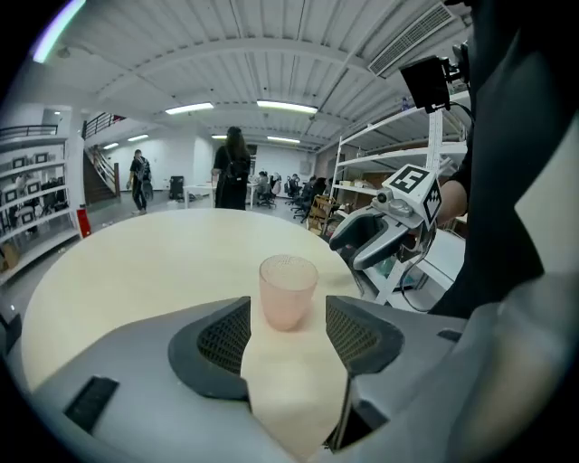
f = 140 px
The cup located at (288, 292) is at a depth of 14.2 centimetres.
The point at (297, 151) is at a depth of 520.8 centimetres.
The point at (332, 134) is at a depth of 437.9 centimetres.
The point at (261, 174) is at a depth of 451.5 centimetres.
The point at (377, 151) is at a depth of 215.4 centimetres.
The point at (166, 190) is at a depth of 426.2 centimetres.
